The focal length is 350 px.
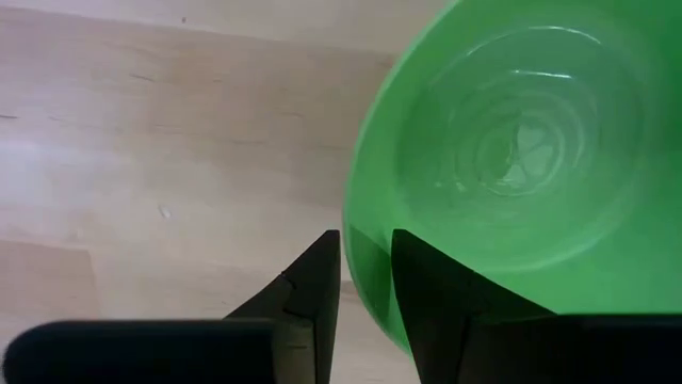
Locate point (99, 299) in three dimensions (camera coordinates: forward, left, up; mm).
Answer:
(150, 105, -47)

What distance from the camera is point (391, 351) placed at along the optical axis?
15.7 cm

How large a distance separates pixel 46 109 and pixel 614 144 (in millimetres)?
195

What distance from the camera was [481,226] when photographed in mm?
128

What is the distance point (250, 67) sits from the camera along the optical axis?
0.368ft

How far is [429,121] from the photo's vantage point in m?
0.12

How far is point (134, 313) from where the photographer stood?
0.15 m

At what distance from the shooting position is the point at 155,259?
142 mm

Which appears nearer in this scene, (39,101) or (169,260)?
(39,101)

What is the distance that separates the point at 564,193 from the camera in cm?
12.3

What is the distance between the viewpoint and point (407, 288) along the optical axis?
0.295 ft

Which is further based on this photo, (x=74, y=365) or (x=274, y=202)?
(x=274, y=202)

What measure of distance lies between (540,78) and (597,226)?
0.193 ft

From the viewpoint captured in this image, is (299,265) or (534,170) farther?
(534,170)

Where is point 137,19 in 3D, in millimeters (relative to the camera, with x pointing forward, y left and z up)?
(108, 63, 54)

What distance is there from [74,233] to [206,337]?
0.14m

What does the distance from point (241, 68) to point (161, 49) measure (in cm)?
2.6

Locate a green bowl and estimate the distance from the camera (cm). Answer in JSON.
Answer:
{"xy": [512, 160], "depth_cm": 12.0}
